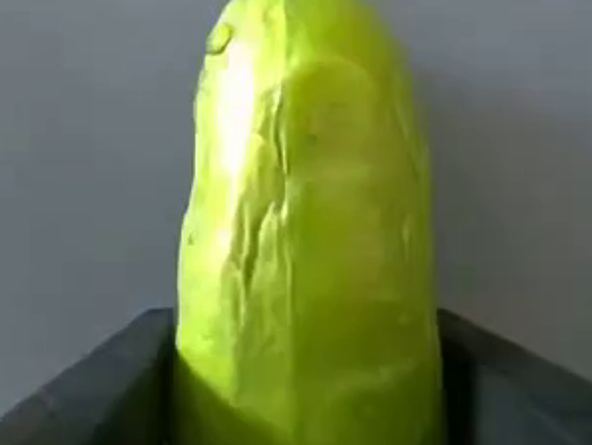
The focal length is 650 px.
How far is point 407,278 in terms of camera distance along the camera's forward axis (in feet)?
0.271

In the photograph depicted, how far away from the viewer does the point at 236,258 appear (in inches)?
3.12

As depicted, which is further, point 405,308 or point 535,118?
point 535,118

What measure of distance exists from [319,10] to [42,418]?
0.058 m

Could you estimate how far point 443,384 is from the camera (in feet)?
0.297

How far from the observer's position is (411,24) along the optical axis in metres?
0.120

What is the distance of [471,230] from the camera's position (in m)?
0.130

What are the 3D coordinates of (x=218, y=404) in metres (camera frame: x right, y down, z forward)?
(-0.010, 0.023, 0.080)

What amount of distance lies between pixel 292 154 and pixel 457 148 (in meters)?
0.058

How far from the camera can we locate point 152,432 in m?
0.086

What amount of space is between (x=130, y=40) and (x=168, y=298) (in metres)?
0.051

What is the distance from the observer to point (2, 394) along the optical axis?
0.450 ft

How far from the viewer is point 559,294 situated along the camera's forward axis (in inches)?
5.31

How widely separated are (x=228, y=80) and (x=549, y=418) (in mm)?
54

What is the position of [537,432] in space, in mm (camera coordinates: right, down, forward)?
(26, 22, 70)

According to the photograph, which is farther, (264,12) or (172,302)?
(172,302)

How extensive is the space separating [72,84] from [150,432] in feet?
0.224

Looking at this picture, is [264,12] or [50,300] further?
[50,300]

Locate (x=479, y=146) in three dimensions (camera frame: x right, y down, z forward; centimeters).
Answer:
(3.5, -1.4, 12.6)

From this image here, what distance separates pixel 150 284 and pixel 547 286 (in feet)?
0.265

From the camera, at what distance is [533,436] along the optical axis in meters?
0.071
